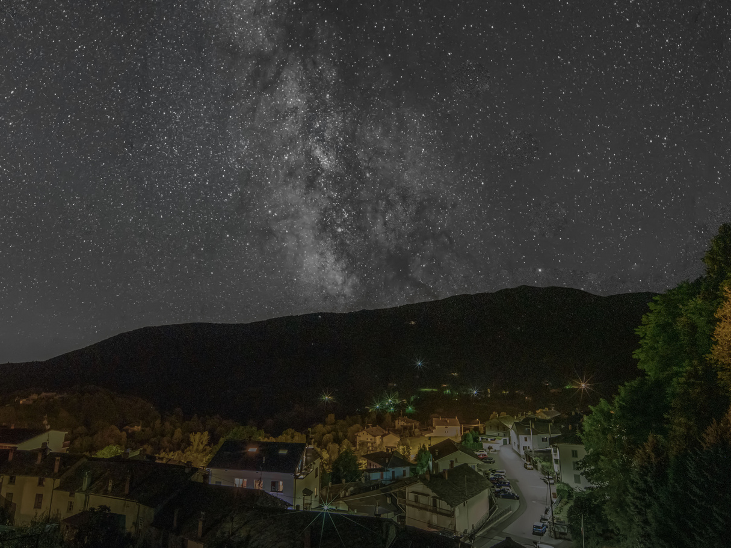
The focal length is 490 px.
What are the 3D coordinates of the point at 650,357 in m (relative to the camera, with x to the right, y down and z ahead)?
(18.95, 5.58, 33.64)

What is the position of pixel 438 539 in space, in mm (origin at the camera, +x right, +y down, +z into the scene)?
(4758, 17673, 32970)

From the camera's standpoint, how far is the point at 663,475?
996 inches

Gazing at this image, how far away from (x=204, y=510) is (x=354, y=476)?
92.4ft

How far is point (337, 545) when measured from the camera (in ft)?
79.4

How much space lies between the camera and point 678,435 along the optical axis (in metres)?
24.9

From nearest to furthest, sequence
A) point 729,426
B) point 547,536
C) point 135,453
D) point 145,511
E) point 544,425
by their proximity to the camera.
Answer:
point 729,426, point 145,511, point 547,536, point 135,453, point 544,425

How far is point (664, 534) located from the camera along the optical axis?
23.4 m

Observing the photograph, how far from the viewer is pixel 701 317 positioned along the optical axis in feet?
93.1

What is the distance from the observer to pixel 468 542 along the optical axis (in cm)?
3901

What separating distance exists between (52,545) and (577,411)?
221 feet

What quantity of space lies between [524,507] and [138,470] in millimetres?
35870

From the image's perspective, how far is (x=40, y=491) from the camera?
38.2m

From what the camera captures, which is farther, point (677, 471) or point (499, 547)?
point (499, 547)

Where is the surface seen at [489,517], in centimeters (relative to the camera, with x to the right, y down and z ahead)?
(1123, 2232, 4556)

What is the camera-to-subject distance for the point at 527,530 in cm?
4073

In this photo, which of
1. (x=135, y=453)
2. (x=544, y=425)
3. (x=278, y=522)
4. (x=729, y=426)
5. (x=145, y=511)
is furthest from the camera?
(x=544, y=425)

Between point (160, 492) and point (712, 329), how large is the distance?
36499mm

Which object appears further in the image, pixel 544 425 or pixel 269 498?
pixel 544 425

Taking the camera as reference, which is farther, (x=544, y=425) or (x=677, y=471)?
(x=544, y=425)

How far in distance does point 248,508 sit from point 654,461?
22.1 m

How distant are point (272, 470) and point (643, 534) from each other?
3150 centimetres

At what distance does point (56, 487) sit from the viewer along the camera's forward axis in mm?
37604
